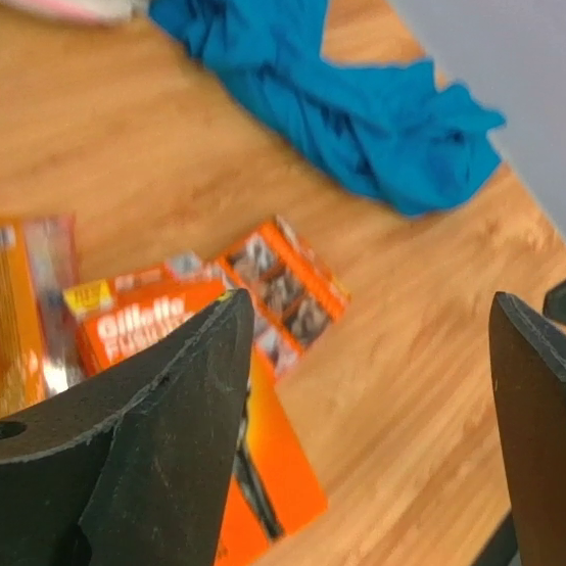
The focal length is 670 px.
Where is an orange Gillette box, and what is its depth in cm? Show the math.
Location: (271, 264)
Edge pixels: (241, 240), (315, 340)
Size in the image = √((315 - 241)² + (340 - 240)²) = 124 px
Physical size ≈ 9.8 cm
Distance = focal length × physical size / size in the image = 670 × 9.8 / 124 = 53.0 cm
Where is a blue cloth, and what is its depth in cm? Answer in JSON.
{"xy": [385, 131], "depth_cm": 62.7}
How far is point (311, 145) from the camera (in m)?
0.608
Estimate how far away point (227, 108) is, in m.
0.611
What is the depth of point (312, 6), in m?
0.694
